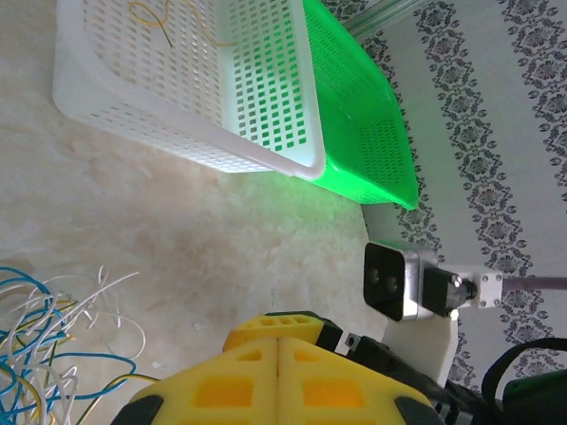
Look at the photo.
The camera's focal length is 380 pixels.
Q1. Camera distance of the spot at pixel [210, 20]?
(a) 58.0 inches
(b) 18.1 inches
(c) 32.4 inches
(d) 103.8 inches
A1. b

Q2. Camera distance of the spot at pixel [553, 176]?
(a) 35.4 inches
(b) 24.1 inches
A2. b

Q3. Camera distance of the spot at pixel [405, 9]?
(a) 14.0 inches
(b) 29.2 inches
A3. b

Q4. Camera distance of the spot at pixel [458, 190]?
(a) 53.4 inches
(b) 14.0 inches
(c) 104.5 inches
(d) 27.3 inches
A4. d

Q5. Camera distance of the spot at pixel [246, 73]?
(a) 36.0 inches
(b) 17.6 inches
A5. b

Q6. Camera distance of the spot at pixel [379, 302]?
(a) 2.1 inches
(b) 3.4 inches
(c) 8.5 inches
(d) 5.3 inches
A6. c

